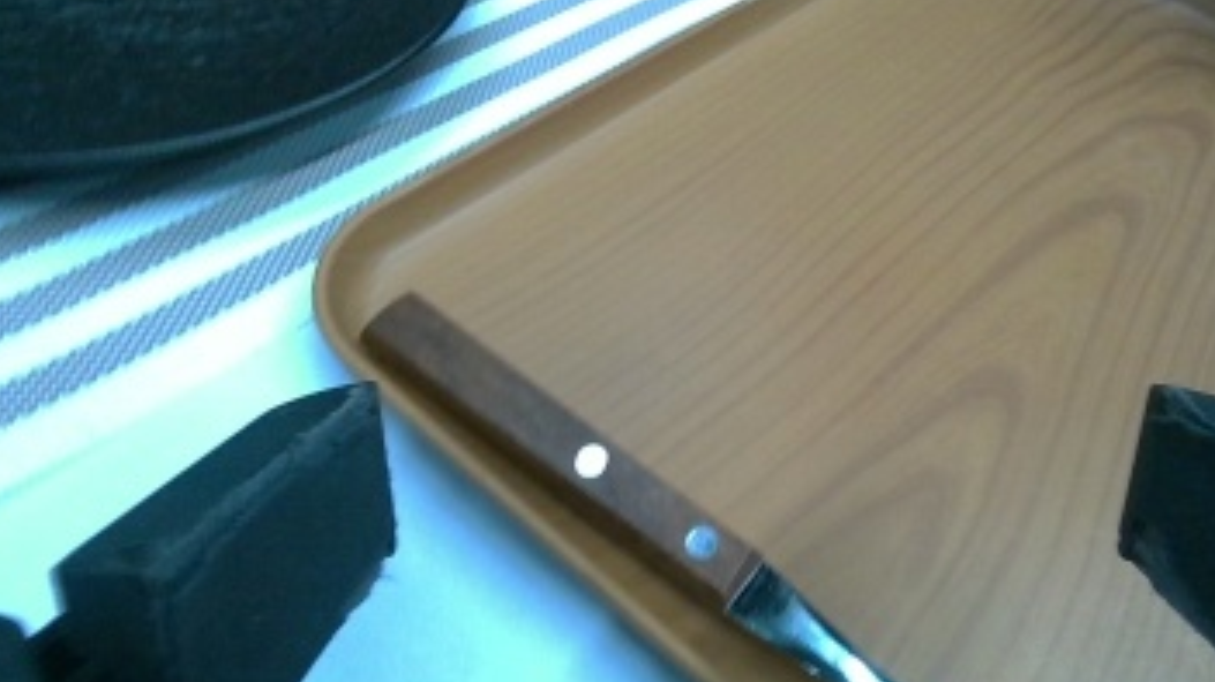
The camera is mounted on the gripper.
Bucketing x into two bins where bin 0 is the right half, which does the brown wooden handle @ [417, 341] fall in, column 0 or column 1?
column 1
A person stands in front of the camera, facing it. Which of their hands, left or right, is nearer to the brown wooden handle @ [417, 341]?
right
